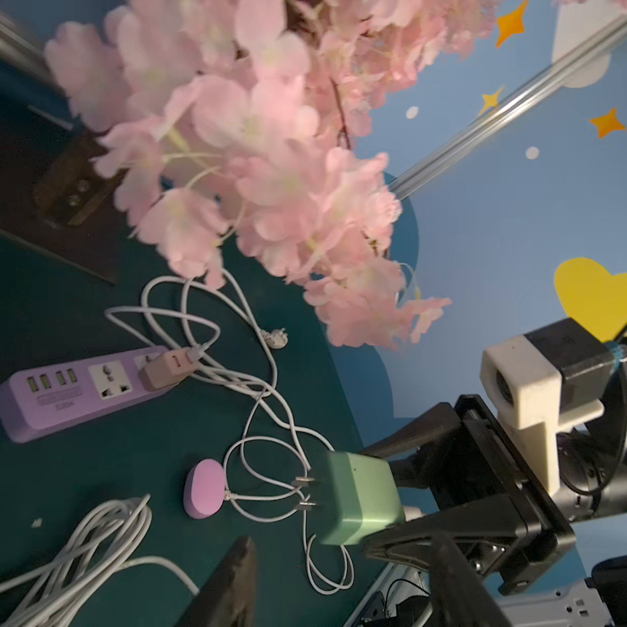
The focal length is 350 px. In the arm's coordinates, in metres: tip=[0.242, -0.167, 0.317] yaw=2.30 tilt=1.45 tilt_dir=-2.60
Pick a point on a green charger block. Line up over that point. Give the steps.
Green charger block: pixel (356, 498)
Spot straight below the gripper: left of the image
Error right in the image ≈ 0.057 m
Error up in the image ≈ 0.046 m
Image right, in the arm's axes = (cos(yaw), sin(yaw)) = (cos(2.30), sin(2.30)) = (-0.666, 0.746)
Image up, in the arm's axes = (-sin(yaw), cos(yaw)) = (-0.746, -0.666)
Move = error right * image right + error up * image up = 0.057 * (-0.666, 0.746) + 0.046 * (-0.746, -0.666) = (-0.072, 0.012) m
Target = tip + move = (0.242, -0.167) + (-0.072, 0.012) = (0.170, -0.155) m
Distance to move = sqrt((-0.072)^2 + 0.012^2) = 0.073 m
Lined up to begin with (within 0.02 m)? 0.073 >= 0.02, so no
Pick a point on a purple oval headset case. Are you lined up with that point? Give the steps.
Purple oval headset case: pixel (203, 489)
Spot straight below the gripper: left of the image
Error right in the image ≈ 0.130 m
Error up in the image ≈ 0.163 m
Image right, in the arm's axes = (cos(yaw), sin(yaw)) = (cos(2.30), sin(2.30)) = (-0.666, 0.746)
Image up, in the arm's axes = (-sin(yaw), cos(yaw)) = (-0.746, -0.666)
Move = error right * image right + error up * image up = 0.130 * (-0.666, 0.746) + 0.163 * (-0.746, -0.666) = (-0.208, -0.012) m
Target = tip + move = (0.242, -0.167) + (-0.208, -0.012) = (0.034, -0.179) m
Distance to move = sqrt((-0.208)^2 + (-0.012)^2) = 0.208 m
Lined up (within 0.02 m)? 0.208 >= 0.02, so no
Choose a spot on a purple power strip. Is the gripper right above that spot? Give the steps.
Purple power strip: pixel (76, 391)
Spot straight below the gripper: left of the image
Error right in the image ≈ -0.030 m, ignoring height (the point only appears right of the landing spot because of the viewpoint)
Error up in the image ≈ 0.175 m
Image right, in the arm's axes = (cos(yaw), sin(yaw)) = (cos(2.30), sin(2.30)) = (-0.666, 0.746)
Image up, in the arm's axes = (-sin(yaw), cos(yaw)) = (-0.746, -0.666)
Move = error right * image right + error up * image up = -0.030 * (-0.666, 0.746) + 0.175 * (-0.746, -0.666) = (-0.111, -0.139) m
Target = tip + move = (0.242, -0.167) + (-0.111, -0.139) = (0.131, -0.306) m
Distance to move = sqrt((-0.111)^2 + (-0.139)^2) = 0.178 m
Lined up (within 0.02 m)? 0.178 >= 0.02, so no
